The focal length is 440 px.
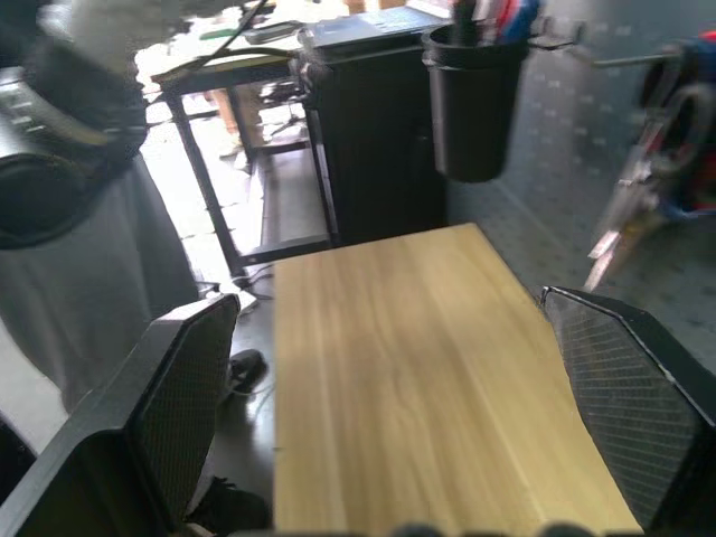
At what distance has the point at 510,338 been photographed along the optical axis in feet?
1.43

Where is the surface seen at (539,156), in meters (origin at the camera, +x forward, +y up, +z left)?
(0.416, 0.106, -0.179)

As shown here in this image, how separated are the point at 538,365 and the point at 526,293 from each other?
0.10 meters

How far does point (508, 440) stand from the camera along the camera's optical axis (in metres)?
0.35

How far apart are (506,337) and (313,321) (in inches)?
8.03

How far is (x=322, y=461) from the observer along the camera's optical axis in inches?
13.91

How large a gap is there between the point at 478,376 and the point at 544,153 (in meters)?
0.21

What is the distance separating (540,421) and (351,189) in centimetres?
61.2

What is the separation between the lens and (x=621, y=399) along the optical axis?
7.6 cm

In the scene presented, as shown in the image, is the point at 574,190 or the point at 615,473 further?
the point at 574,190

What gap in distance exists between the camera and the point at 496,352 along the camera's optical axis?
0.42 m

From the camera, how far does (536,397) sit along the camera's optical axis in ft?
1.24

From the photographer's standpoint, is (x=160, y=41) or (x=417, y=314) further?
(x=417, y=314)

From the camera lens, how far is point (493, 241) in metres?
0.59

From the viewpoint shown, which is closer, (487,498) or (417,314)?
(487,498)

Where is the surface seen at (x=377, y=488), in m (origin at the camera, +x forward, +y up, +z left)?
(0.334, -0.169, -0.020)

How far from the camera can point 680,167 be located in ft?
0.73
